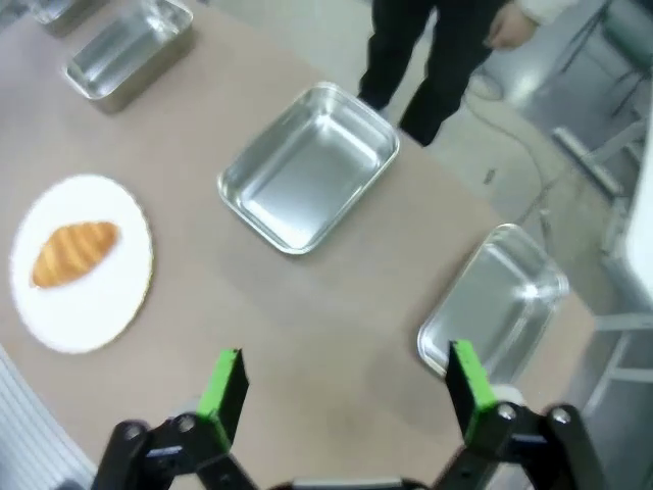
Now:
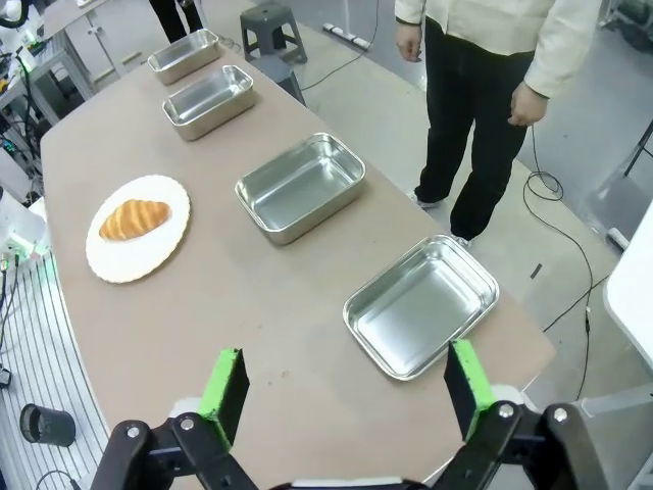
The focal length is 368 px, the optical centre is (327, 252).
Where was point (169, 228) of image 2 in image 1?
[126, 256]
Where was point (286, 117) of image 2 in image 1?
[246, 58]
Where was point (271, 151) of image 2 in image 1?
[240, 112]
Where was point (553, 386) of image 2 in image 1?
hidden
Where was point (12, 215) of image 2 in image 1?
out of view
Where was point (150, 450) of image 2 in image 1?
on the gripper
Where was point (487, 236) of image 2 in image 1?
[437, 143]
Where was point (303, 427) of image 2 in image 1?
[386, 467]
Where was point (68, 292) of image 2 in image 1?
[20, 373]
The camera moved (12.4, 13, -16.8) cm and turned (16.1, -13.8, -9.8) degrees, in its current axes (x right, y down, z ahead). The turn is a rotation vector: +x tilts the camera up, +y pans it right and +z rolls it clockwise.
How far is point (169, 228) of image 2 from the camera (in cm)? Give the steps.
Match in image 1: (126, 256)
Lens distortion: too large to triangulate
Depth by eye ~ 58.7 cm
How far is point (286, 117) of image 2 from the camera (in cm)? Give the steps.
Match in image 1: (246, 58)
Lens distortion: too large to triangulate
Depth by eye ~ 69.6 cm
